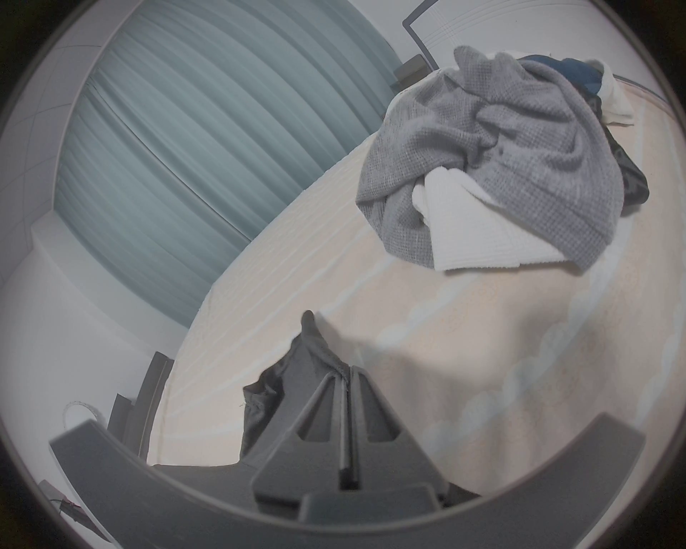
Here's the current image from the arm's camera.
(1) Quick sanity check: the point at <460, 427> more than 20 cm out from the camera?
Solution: no
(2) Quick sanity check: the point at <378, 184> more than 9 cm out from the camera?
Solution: yes
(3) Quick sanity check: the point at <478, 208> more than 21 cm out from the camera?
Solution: no
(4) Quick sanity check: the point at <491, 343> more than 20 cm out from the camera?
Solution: no
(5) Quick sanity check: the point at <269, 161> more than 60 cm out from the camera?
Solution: yes
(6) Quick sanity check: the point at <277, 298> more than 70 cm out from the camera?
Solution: no
